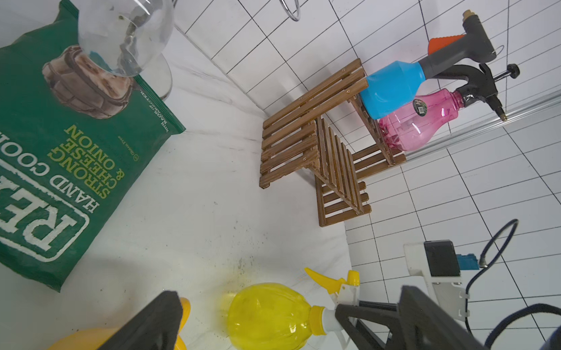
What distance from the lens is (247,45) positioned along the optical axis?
551 mm

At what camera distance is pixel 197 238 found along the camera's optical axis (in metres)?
0.366

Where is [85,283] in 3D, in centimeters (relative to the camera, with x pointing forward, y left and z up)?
(24.5, 20.9, -10.9)

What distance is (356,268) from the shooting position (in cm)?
83.5

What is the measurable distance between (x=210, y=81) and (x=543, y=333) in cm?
94.0

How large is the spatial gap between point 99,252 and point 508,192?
0.964m

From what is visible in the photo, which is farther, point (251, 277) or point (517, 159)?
point (517, 159)

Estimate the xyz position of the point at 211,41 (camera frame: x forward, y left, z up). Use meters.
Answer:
(0.537, 0.166, 0.301)

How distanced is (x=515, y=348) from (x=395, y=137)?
0.545m

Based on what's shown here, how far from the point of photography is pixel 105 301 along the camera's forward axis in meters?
0.253

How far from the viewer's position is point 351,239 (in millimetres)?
880

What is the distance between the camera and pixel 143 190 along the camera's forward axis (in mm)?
321

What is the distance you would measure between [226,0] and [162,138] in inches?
13.15

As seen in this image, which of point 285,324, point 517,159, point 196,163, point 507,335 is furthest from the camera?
point 517,159

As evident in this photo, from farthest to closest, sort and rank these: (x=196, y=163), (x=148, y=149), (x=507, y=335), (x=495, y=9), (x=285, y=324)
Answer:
(x=507, y=335)
(x=495, y=9)
(x=196, y=163)
(x=148, y=149)
(x=285, y=324)

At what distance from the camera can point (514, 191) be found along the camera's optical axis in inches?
25.84

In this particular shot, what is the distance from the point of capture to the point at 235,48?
55.4cm

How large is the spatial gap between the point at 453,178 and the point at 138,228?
89.6 cm

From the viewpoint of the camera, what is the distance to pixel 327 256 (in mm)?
689

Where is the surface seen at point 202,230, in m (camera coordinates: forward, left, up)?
(0.380, 0.129, -0.087)

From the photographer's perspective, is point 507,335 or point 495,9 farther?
point 507,335

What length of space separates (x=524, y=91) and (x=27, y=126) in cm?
109.7

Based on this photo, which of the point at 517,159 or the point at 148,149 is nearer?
the point at 148,149
